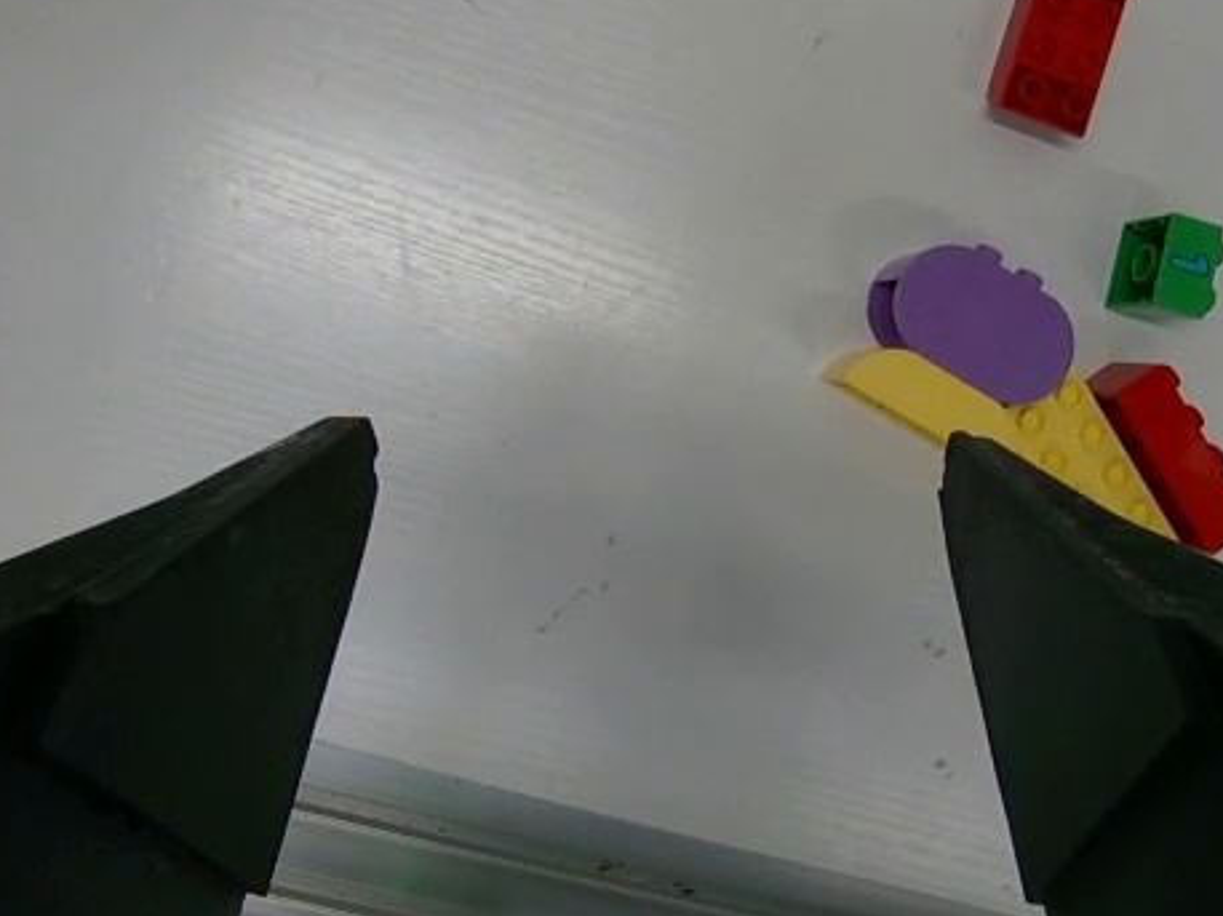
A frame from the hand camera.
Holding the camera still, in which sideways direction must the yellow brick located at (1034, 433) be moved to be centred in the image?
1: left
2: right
1

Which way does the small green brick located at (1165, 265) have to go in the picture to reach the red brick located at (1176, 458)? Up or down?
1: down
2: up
1

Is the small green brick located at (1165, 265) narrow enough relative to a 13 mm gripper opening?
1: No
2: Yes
1

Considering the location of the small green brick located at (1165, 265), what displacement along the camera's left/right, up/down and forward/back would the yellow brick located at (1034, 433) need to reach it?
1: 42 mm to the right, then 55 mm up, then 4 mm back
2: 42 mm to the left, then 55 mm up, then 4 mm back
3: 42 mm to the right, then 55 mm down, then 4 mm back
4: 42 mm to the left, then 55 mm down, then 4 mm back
1

